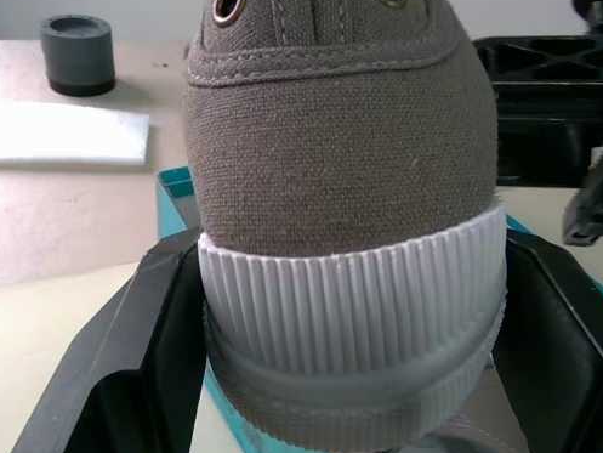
how far is pixel (187,277) from pixel (293,259) in real life
=> around 21 mm
What is the Euclidean distance between pixel (581,361) and pixel (58,405)?
=> around 68 mm
how far between pixel (198,349) and pixel (324,230)
=> around 33 mm
What depth does the camera see pixel (284,168) at?
=> around 67 mm
What distance is pixel (324,230) from the camera at?
=> around 67 mm
